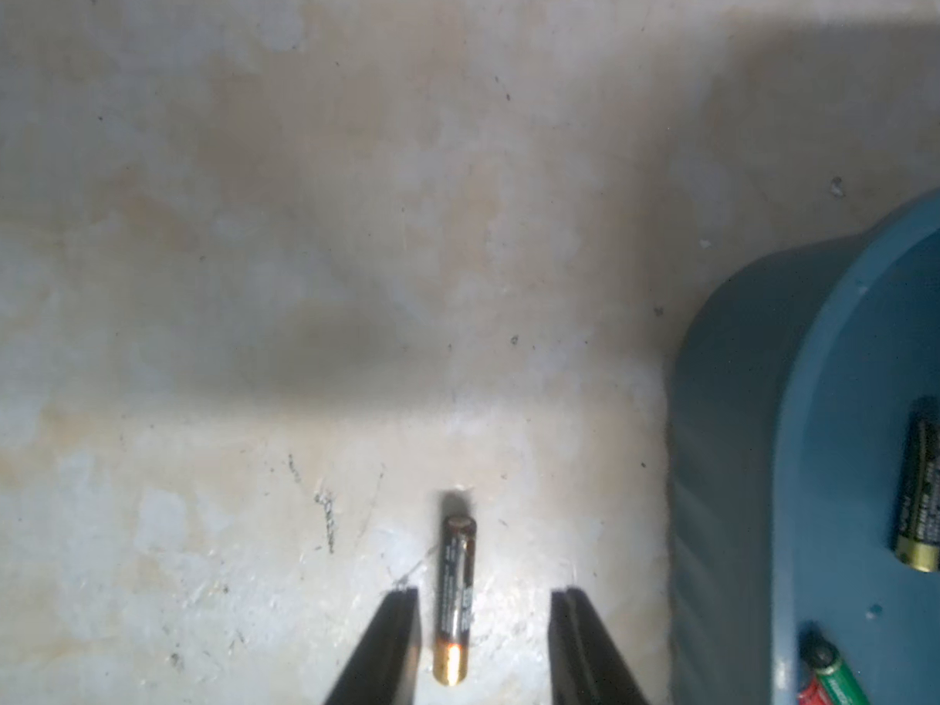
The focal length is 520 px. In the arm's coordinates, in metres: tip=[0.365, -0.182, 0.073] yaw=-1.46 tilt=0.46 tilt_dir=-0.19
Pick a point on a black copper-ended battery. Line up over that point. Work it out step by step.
Black copper-ended battery: at (457, 558)
Spot straight below the gripper: (470, 499)
Error right in the image ≈ -0.004 m
Error up in the image ≈ -0.013 m
Image right, in the arm's axes = (cos(yaw), sin(yaw)) = (cos(-1.46), sin(-1.46)) = (0.111, -0.994)
Image up, in the arm's axes = (-sin(yaw), cos(yaw)) = (0.994, 0.111)
Move = error right × image right + error up × image up = -0.004 × (0.111, -0.994) + (-0.013) × (0.994, 0.111) = (-0.013, 0.003) m
New position = tip + move = (0.365, -0.182) + (-0.013, 0.003) = (0.352, -0.179) m
Length of the move = √((-0.013)² + 0.003²) = 0.013 m
Lined up before moving (within 0.02 m)? 0.013 < 0.02, so yes
